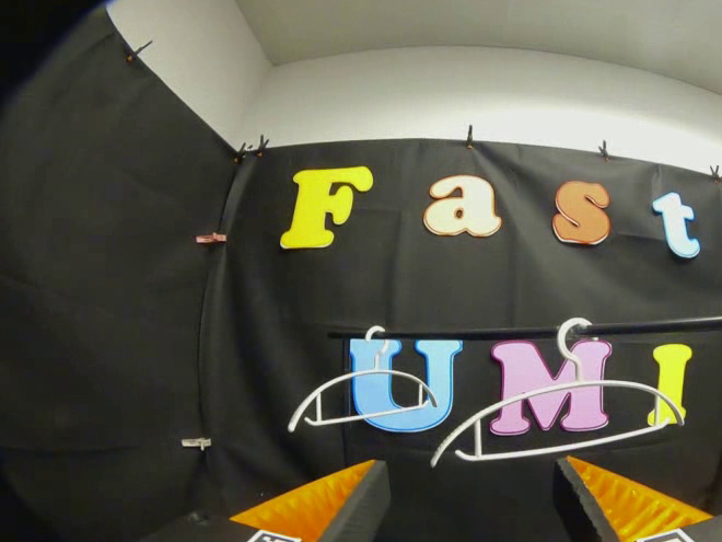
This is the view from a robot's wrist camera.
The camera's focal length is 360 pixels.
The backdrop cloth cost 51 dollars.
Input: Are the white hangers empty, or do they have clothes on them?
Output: Empty
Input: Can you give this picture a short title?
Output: Hangers and Colorful Letters
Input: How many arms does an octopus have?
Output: Eight
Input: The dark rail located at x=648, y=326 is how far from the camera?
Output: ~30.6 cm
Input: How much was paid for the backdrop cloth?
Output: The backdrop cloth cost 51 dollars.
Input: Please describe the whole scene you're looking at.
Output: A black cloth backdrop is clipped up in front of pale walls, with colorful letters fixed to it. Two white hangers hang from a dark rail, and the orange and black gripper fingers show at the bottom.
